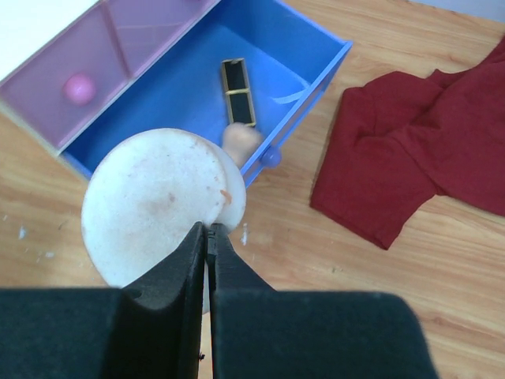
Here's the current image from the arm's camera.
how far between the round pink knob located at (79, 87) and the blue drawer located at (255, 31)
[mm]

Roughly 211 mm.

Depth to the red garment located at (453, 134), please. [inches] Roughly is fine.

It's roughly 16 in from the lens.

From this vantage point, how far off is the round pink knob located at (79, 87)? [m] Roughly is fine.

Its depth is about 0.21 m.

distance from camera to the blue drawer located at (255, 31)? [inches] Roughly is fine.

The blue drawer located at (255, 31) sits about 14 in away.

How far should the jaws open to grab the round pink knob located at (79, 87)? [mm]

That'd be about 18 mm.

